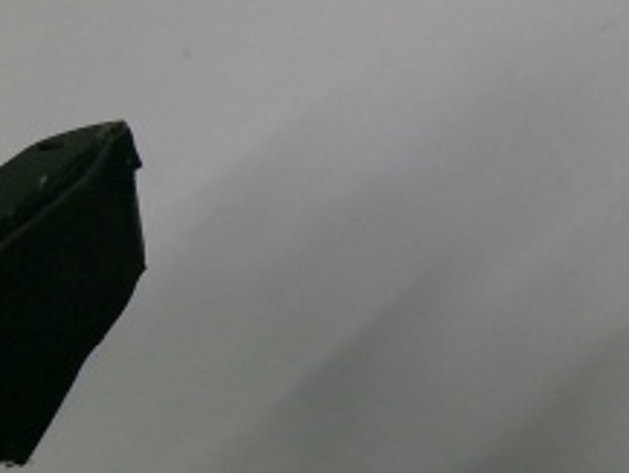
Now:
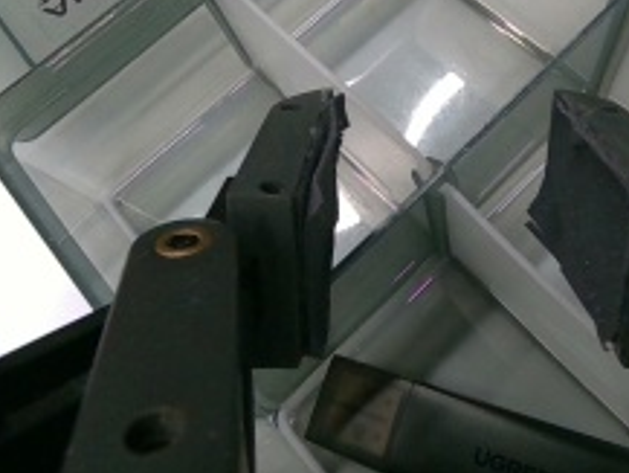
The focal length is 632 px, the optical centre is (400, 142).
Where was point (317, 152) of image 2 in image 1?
on the gripper
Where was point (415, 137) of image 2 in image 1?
out of view
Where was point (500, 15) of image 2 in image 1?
out of view
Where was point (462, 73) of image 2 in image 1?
out of view
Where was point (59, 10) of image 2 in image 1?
out of view
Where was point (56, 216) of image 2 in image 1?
out of view
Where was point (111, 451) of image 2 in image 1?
on the gripper
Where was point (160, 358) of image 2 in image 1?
on the gripper
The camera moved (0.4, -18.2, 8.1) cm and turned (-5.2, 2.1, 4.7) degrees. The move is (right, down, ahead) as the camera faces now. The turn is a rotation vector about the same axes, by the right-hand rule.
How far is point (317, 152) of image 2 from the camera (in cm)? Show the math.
Same point in image 1: it moves with the camera, so can't triangulate
Depth ≈ 8.2 cm
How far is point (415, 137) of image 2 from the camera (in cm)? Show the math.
Same point in image 1: out of view, so can't triangulate
Depth ≈ 14.3 cm
